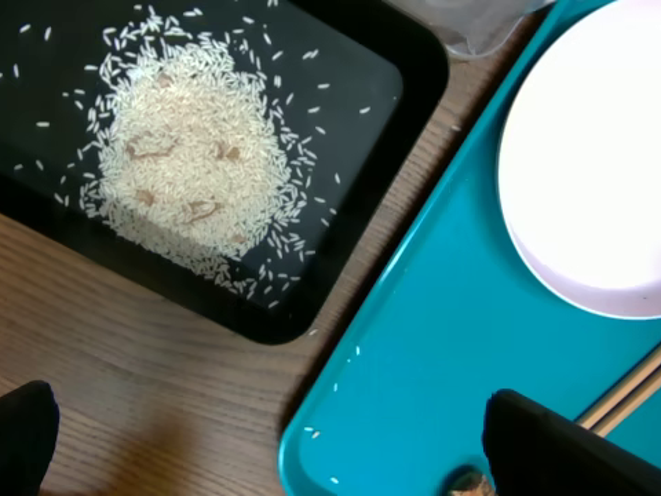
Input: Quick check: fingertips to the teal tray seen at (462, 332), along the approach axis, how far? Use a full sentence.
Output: Ignoring sideways offset, the teal tray seen at (462, 332) is ahead of the fingertips along the approach axis by 166 millimeters.
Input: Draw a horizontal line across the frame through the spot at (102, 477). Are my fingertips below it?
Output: No.
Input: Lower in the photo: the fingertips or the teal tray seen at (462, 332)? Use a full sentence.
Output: In the photo, the fingertips appear lower than the teal tray seen at (462, 332).
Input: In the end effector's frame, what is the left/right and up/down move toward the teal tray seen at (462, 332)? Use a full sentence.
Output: The in-plane displacement from the gripper axis to the teal tray seen at (462, 332) amounts to 123 millimeters to the right and 104 millimeters down.
